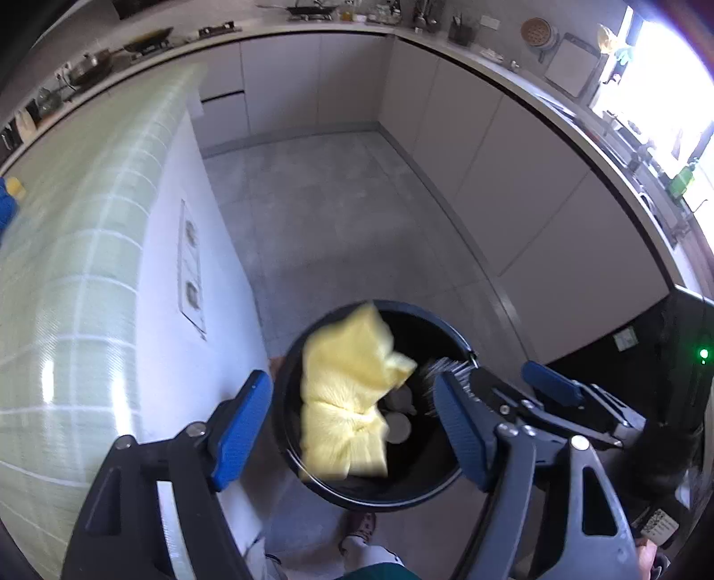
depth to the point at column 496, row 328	101.5 centimetres
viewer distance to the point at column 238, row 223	114.1 centimetres
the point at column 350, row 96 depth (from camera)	129.1 centimetres
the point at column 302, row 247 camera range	111.0 centimetres
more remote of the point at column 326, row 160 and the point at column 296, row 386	the point at column 326, row 160
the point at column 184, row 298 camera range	26.9 centimetres
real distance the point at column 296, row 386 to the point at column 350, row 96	167.0 centimetres
